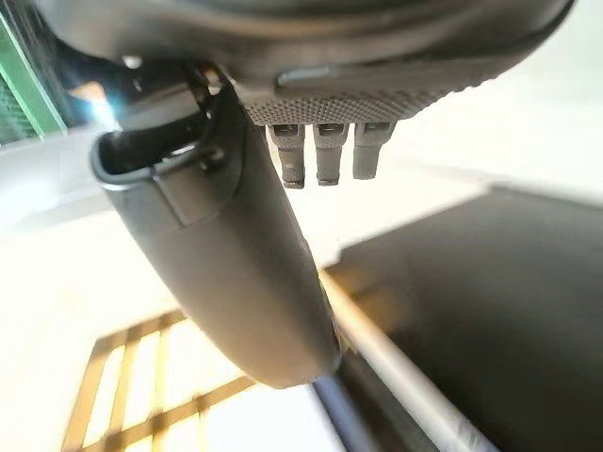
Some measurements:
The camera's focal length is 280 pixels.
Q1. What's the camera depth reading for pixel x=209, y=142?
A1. The depth is 52 mm.

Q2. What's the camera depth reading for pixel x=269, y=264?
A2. The depth is 66 mm.

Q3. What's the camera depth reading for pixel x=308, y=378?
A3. The depth is 87 mm.

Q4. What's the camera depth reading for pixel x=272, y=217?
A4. The depth is 65 mm.

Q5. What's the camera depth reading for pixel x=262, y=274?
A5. The depth is 66 mm.

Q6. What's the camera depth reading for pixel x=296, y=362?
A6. The depth is 82 mm.

